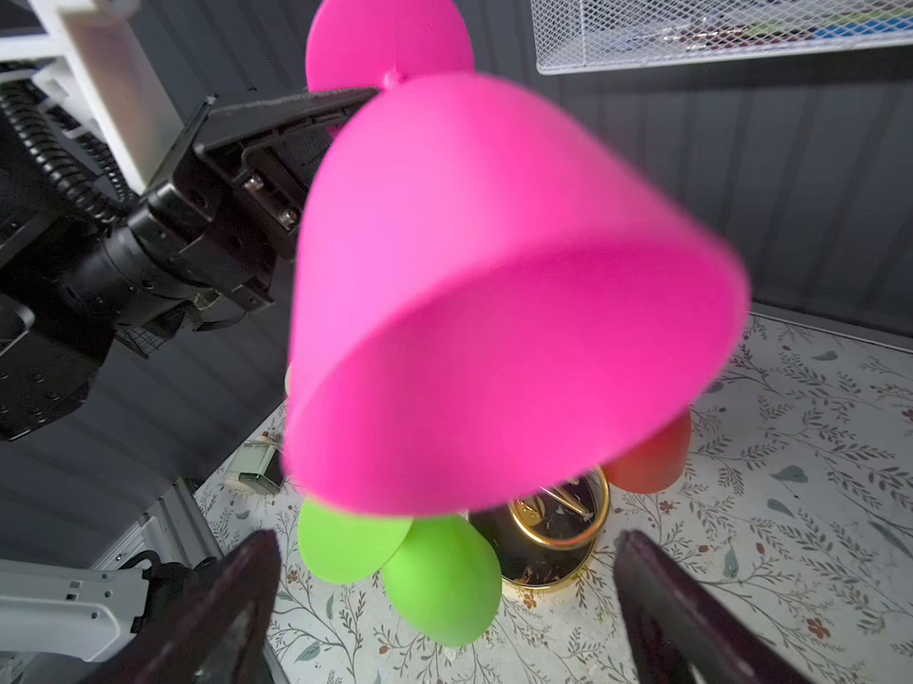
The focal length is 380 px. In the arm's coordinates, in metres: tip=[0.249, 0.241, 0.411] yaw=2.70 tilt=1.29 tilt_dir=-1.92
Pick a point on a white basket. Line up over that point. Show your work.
White basket: pixel (591, 34)
Spot straight below the gripper: below the picture
Offset right in the picture ~ 0.153 m
Offset up in the picture ~ 0.421 m
Picture right, in the arm's axes = (cos(yaw), sin(yaw)) = (cos(2.70), sin(2.70)) = (-0.904, 0.427)
Picture up, in the arm's axes = (-sin(yaw), cos(yaw)) = (-0.427, -0.904)
Move = offset right * picture right + offset up * picture up = 0.153 * (-0.904, 0.427) + 0.421 * (-0.427, -0.904) = (-0.318, -0.315) m
New position = tip + move = (0.249, 0.241) + (-0.318, -0.315) = (-0.069, -0.074) m
Distance to move = sqrt((-0.318)**2 + (-0.315)**2) = 0.448 m
Lined up before moving (within 0.02 m)? 0.448 >= 0.02, so no
